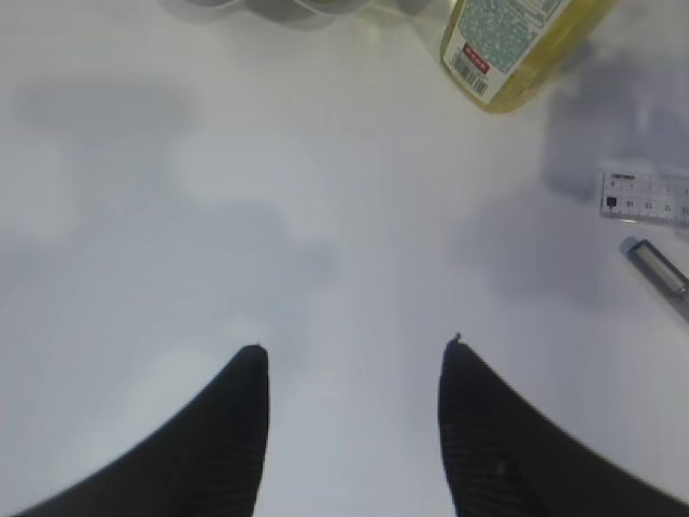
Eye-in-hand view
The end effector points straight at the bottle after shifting seventy-one millimetres to the right and sixty-eight millimetres up.
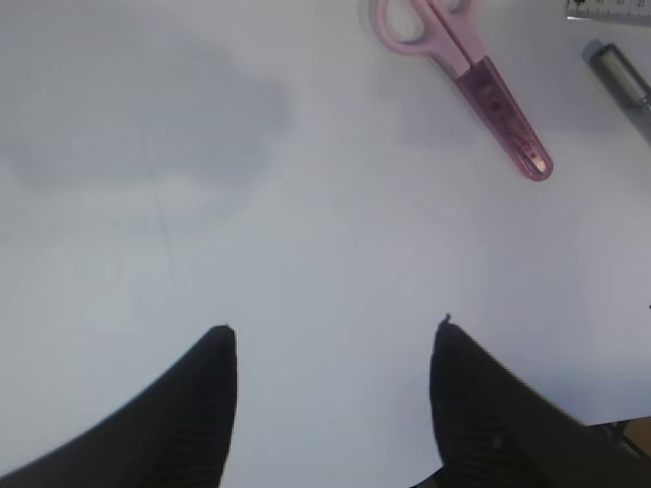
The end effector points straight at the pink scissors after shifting fifty-five millimetres to the right and seventy millimetres up.
